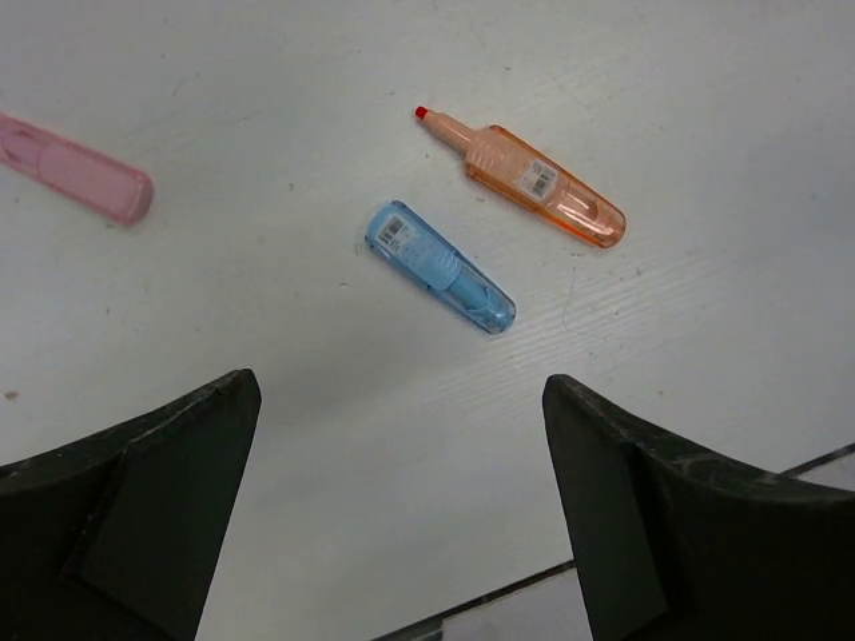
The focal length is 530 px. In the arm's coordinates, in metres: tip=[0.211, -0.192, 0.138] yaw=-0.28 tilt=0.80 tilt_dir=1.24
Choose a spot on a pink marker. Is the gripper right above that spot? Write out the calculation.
Pink marker: pixel (74, 166)
Spot straight below the gripper: (397, 337)
Offset right in the image ~ -0.154 m
Offset up in the image ~ 0.085 m
Image right, in the arm's axes = (cos(yaw), sin(yaw)) = (cos(-0.28), sin(-0.28)) = (0.961, -0.276)
Image up, in the arm's axes = (-sin(yaw), cos(yaw)) = (0.276, 0.961)
Move = offset right * image right + offset up * image up = -0.154 * (0.961, -0.276) + 0.085 * (0.276, 0.961) = (-0.125, 0.124) m
New position = tip + move = (0.211, -0.192) + (-0.125, 0.124) = (0.086, -0.068) m
Distance to move = sqrt((-0.125)**2 + 0.124**2) = 0.176 m
Lined up (within 0.02 m)? 0.176 >= 0.02, so no
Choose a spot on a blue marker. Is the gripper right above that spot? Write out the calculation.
Blue marker: pixel (441, 265)
Spot straight below the gripper: (397, 337)
Offset right in the image ~ 0.022 m
Offset up in the image ~ 0.037 m
Image right, in the arm's axes = (cos(yaw), sin(yaw)) = (cos(-0.28), sin(-0.28)) = (0.961, -0.276)
Image up, in the arm's axes = (-sin(yaw), cos(yaw)) = (0.276, 0.961)
Move = offset right * image right + offset up * image up = 0.022 * (0.961, -0.276) + 0.037 * (0.276, 0.961) = (0.031, 0.029) m
New position = tip + move = (0.211, -0.192) + (0.031, 0.029) = (0.242, -0.163) m
Distance to move = sqrt(0.031**2 + 0.029**2) = 0.042 m
Lined up (within 0.02 m)? 0.042 >= 0.02, so no
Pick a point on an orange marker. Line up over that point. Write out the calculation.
Orange marker: pixel (535, 180)
Spot straight below the gripper: (397, 337)
Offset right in the image ~ 0.065 m
Offset up in the image ~ 0.077 m
Image right, in the arm's axes = (cos(yaw), sin(yaw)) = (cos(-0.28), sin(-0.28)) = (0.961, -0.276)
Image up, in the arm's axes = (-sin(yaw), cos(yaw)) = (0.276, 0.961)
Move = offset right * image right + offset up * image up = 0.065 * (0.961, -0.276) + 0.077 * (0.276, 0.961) = (0.084, 0.056) m
New position = tip + move = (0.211, -0.192) + (0.084, 0.056) = (0.295, -0.136) m
Distance to move = sqrt(0.084**2 + 0.056**2) = 0.101 m
Lined up already (within 0.02 m)? 0.101 >= 0.02, so no
